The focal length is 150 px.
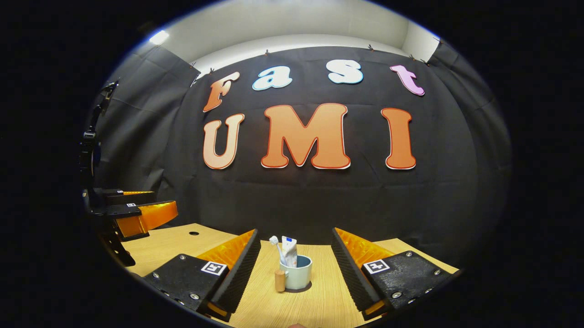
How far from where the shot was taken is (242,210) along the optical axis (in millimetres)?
627

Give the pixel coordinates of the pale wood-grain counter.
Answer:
[319,305]

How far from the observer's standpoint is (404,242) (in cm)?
42.9

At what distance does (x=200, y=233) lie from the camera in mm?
561

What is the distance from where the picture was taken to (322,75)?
1.937 feet

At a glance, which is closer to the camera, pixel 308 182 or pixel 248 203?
pixel 308 182

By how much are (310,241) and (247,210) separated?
12.66 inches

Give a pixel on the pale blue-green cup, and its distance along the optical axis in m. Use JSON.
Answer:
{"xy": [298, 272], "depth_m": 0.245}

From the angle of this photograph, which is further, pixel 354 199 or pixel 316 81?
pixel 316 81

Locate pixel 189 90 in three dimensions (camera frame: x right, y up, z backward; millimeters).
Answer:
(-891, 756, -819)

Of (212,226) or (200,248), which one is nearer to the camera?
(200,248)

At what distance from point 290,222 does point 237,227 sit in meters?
0.275

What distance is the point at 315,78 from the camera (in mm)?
598

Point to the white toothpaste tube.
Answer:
(289, 250)

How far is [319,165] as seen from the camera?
546 mm

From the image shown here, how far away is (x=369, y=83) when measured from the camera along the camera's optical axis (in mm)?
515

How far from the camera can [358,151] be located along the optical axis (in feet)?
1.676

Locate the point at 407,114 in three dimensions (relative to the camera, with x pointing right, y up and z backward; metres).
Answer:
(0.506, 0.274, -0.453)

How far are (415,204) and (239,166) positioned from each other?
815 millimetres

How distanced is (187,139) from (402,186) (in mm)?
1205
